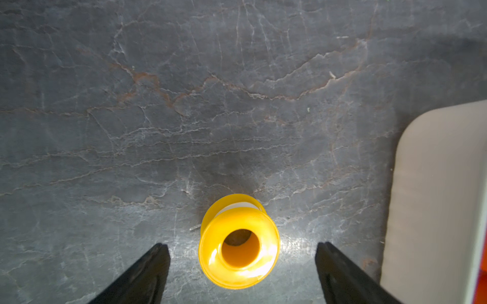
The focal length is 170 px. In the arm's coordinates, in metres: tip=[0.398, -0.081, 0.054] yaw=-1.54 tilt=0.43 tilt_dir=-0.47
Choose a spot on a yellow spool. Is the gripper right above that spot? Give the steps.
Yellow spool: pixel (238, 252)
Going straight down, the gripper lands at: (235, 229)
Gap right in the image ≈ 0.005 m
Gap up in the image ≈ -0.025 m
Image right, in the arm's axes = (cos(yaw), sin(yaw)) = (cos(-1.54), sin(-1.54)) = (0.031, -1.000)
Image up, in the arm's axes = (-sin(yaw), cos(yaw)) = (1.000, 0.031)
Move = gap right * image right + gap up * image up = 0.005 * (0.031, -1.000) + (-0.025) * (1.000, 0.031) = (-0.025, -0.006) m
New position = tip + move = (0.398, -0.081) + (-0.025, -0.006) = (0.373, -0.087) m
Length of the move = sqrt((-0.025)^2 + (-0.006)^2) = 0.026 m
Lined up (within 0.02 m)? 0.026 >= 0.02, so no
